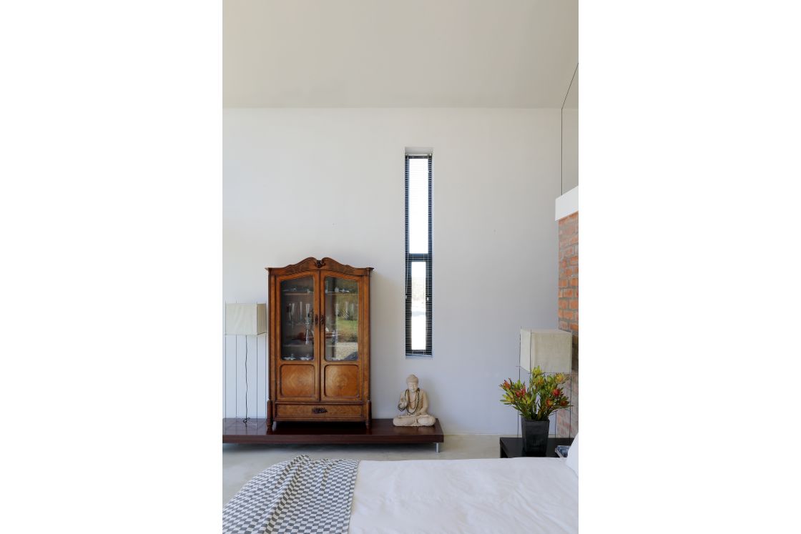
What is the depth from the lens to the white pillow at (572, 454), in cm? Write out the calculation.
Edges: (577, 433), (577, 476)
Real size parallel to the image plane: about 22.7 cm
Apparent size = 476 - 433 = 43 px
Focal length: about 490 px
Depth = focal length * real size / apparent size = 490 * 22.7 / 43 = 258.7 cm
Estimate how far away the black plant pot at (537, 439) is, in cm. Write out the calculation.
Edges: (535, 420), (535, 456)
Real size parallel to the image plane: about 23.7 cm
Apparent size = 456 - 420 = 36 px
Depth = focal length * real size / apparent size = 490 * 23.7 / 36 = 322.6 cm
